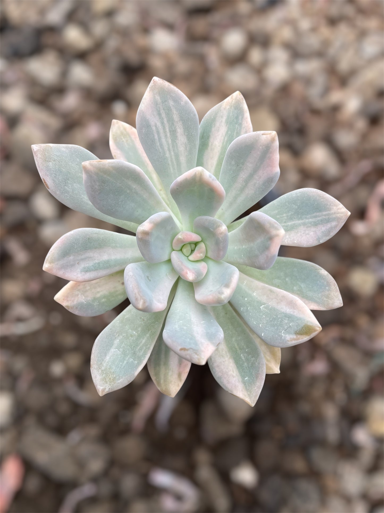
Q1. Report the depth value at the variegated succulent rosette. (Unit: centimetres) Return JSON.
A1. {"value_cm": 19.0}

Q2. Distance of the surface at (x=165, y=368) from the lens, in centimetres? Return JSON.
A2. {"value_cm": 18.8}

Q3. Compute the depth of the pale green leaf seen at (x=168, y=130) in camera coordinates. (Unit: centimetres) Return JSON.
A3. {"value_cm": 18.4}

